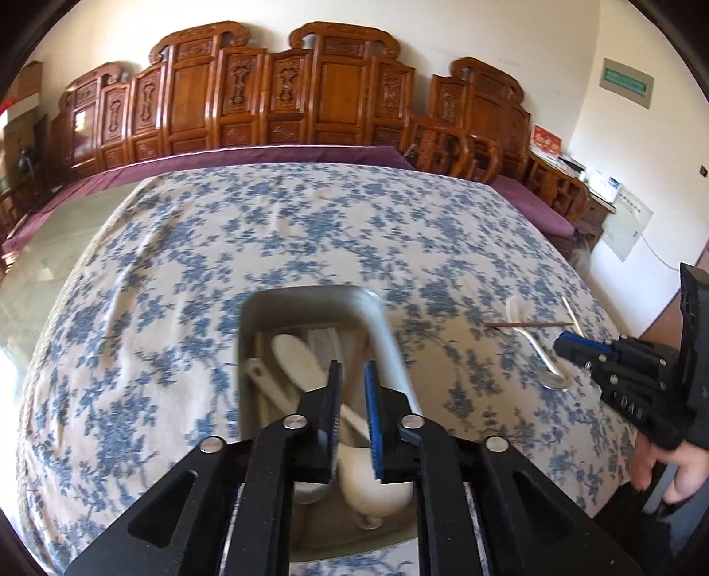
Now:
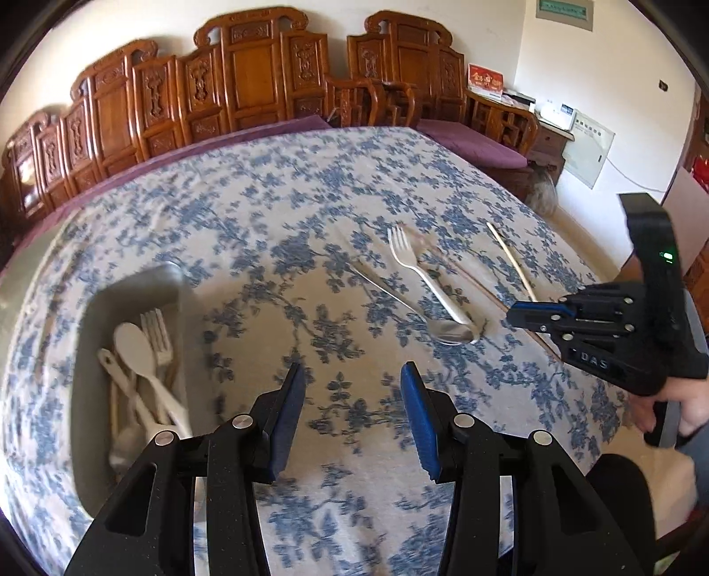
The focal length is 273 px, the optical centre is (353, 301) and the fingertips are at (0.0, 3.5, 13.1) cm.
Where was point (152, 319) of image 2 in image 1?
[325, 338]
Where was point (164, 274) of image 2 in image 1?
[347, 295]
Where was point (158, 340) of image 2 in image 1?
[327, 359]
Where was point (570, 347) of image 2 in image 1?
[613, 391]
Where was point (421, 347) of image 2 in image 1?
[533, 391]
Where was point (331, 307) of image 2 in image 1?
[477, 352]
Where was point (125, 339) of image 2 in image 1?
[289, 353]
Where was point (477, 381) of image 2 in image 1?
[563, 418]
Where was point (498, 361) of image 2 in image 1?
[573, 406]
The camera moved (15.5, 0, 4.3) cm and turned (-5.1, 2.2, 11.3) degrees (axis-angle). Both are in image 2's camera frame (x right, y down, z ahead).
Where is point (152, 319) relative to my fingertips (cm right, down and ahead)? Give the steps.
Same point in image 1: (325, 338)
Lens distortion: too large to triangulate
Depth ≈ 20.4 cm
Right of the camera ≈ -18.8 cm
Down from the camera ≈ 1.7 cm
From the fingertips = (right, down, depth) - fingertips = (-18.8, 1.7, 20.4) - (0.0, 3.5, 13.1) = (-18.8, -1.8, 7.3) cm
Is that point where the fingertips would close? no
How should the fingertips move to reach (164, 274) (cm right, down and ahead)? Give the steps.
Same point in image 1: (347, 295)
Lens distortion: too large to triangulate
Depth ≈ 20.5 cm
Right of the camera ≈ -17.4 cm
Down from the camera ≈ -2.5 cm
From the fingertips = (right, down, depth) - fingertips = (-17.4, -2.5, 20.5) - (0.0, 3.5, 13.1) = (-17.4, -6.0, 7.4) cm
Is that point where the fingertips would close? no
